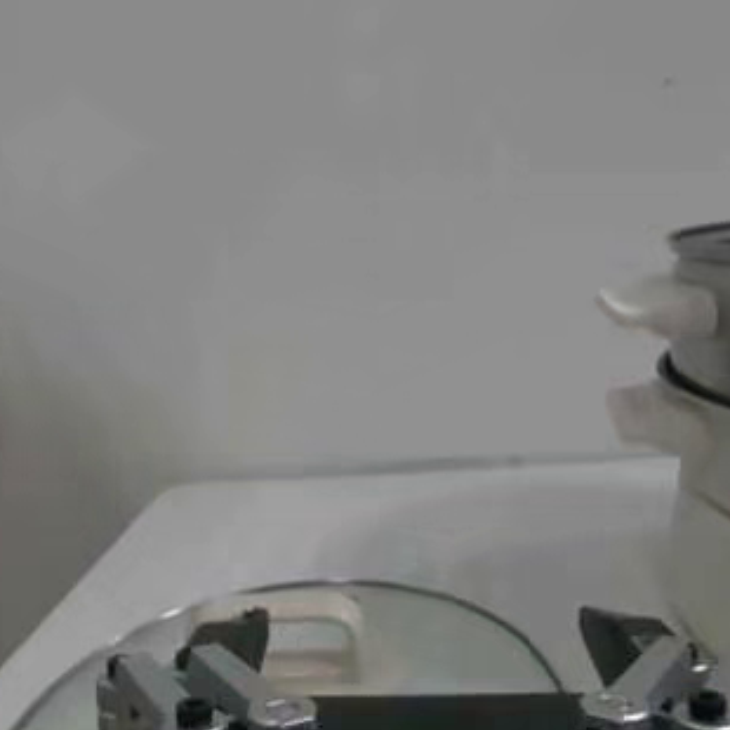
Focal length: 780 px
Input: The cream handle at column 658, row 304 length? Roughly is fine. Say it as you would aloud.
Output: Five centimetres.
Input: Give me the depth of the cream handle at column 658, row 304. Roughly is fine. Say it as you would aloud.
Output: Thirty-seven centimetres.
